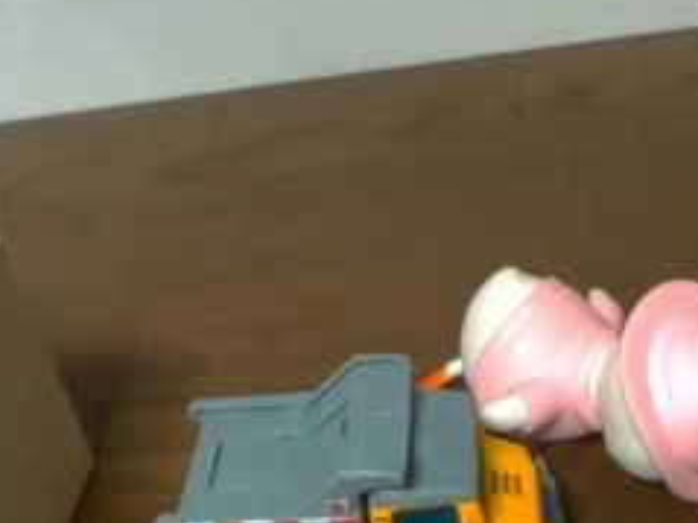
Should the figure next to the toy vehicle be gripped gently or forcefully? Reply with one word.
Gently
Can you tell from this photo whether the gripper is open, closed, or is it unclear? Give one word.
Unclear
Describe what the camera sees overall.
Two toys sit close together on a brown, wood-like surface, one a grey and orange-yellow toy truck and the other a pink and cream figure. A plain brownish shape stands at the left edge. A pale area runs along the top of the view.
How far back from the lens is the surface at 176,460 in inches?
Around 14 in.
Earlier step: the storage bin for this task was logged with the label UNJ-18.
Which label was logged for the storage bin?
UNJ-18
